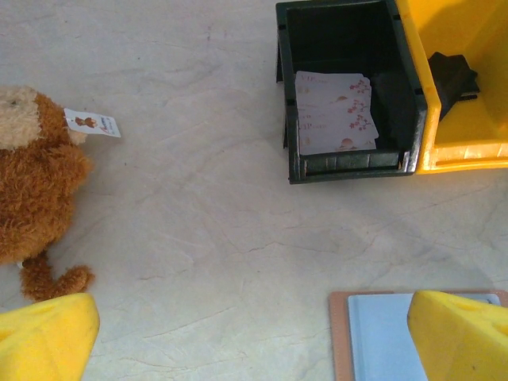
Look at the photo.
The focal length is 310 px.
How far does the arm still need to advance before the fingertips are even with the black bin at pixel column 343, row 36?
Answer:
Ignoring sideways offset, the black bin is ahead of the fingertips along the approach axis by 31.3 cm.
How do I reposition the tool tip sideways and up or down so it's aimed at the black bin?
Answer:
In the plane perpendicular to the gripper's axis, the tool must move to align with the black bin by 10.3 cm to the right and 7.7 cm up.
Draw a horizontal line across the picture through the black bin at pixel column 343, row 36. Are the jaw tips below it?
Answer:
Yes.
